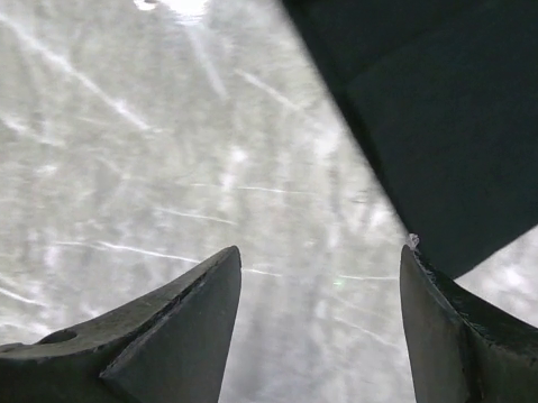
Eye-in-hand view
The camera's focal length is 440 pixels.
### Along the approach direction, how far must the gripper still advance to reach the black cloth located at <500, 72>? Answer in a sentence.
To be level with the black cloth located at <500, 72>, the gripper must still advance 4.5 in.

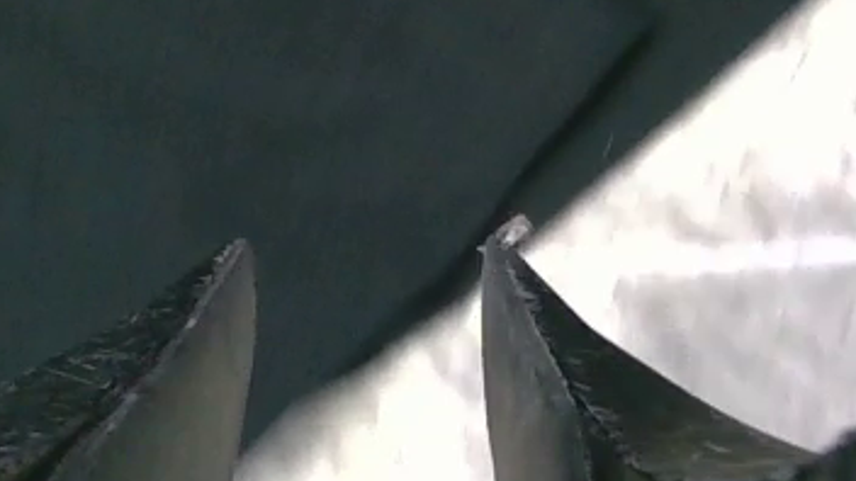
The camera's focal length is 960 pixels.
### Along the approach direction, how far must the gripper still advance to reach the black cloth located at <64, 1>? Answer in a sentence.
To be level with the black cloth located at <64, 1>, the gripper must still advance 4.3 in.

